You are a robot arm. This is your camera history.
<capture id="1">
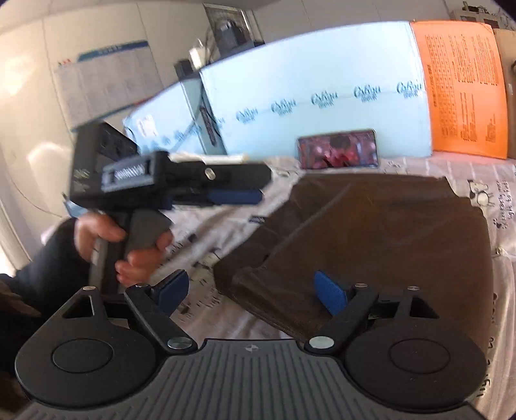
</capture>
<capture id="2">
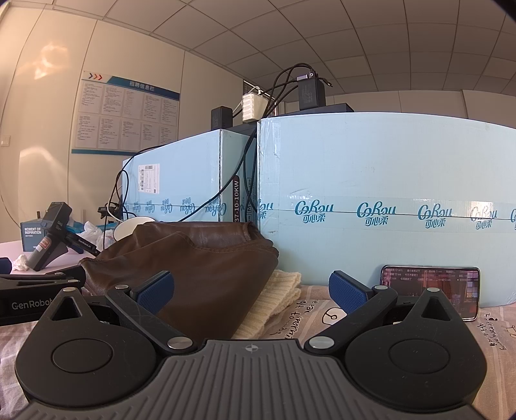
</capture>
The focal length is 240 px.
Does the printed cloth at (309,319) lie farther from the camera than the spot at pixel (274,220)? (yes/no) No
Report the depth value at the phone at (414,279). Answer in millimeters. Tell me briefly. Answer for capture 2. 253 millimeters.
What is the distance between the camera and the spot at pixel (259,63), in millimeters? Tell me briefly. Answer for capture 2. Maybe 3271 millimeters.
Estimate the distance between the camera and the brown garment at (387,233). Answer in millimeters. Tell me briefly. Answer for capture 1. 217 millimeters from the camera.
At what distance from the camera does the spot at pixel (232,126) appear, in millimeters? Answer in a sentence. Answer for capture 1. It's about 525 millimeters away.
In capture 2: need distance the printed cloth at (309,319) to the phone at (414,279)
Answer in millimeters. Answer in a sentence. They're about 153 millimeters apart.
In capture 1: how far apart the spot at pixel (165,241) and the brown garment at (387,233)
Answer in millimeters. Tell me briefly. Just about 216 millimeters.
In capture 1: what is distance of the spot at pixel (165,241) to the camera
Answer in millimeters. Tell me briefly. Close to 196 millimeters.
